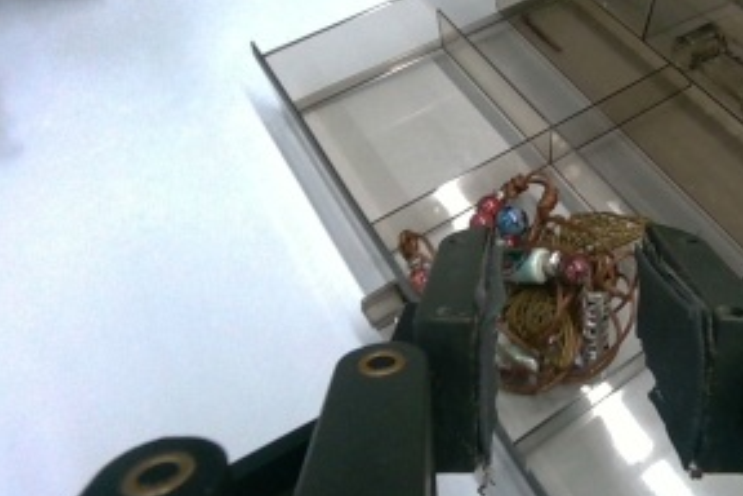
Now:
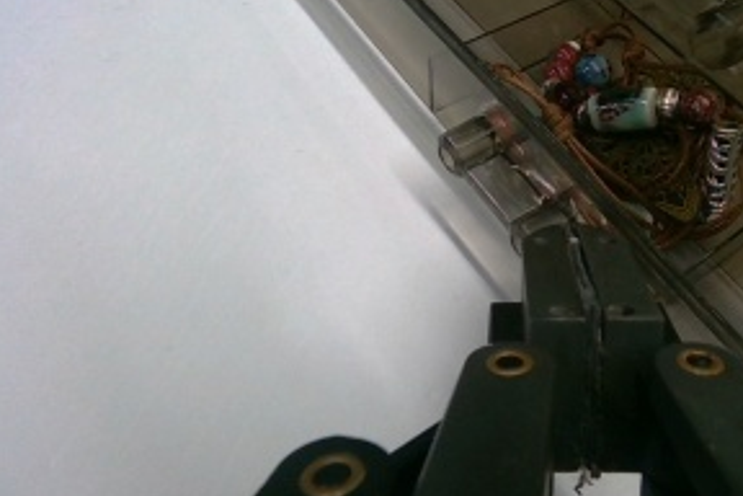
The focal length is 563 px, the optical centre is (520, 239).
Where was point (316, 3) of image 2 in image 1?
[455, 75]
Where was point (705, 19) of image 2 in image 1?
out of view
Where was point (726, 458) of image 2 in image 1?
on the gripper
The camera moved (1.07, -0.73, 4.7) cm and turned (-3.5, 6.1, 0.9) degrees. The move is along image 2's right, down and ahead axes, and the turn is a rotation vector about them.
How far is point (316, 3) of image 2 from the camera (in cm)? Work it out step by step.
Same point in image 1: (455, 75)
Lens distortion: small
Corrected for the turn = (455, 75) rotated by (3.5, -6.1, -0.9) degrees = (388, 35)
Disparity in x = 388 − 316 = 72 px
Pixels from centre = 388 − 520 = -132 px
Depth = (focal length × move right − pixels from centre × move ahead) ÷ disparity = (563 × 1.07 − (-132) × 4.7) ÷ 72 = (602.41 − (-620.4)) ÷ 72 = 1222.81 ÷ 72 = 17.0 cm
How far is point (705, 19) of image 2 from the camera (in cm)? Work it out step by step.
Same point in image 1: out of view, so can't triangulate
Depth by eye ≈ 9.2 cm
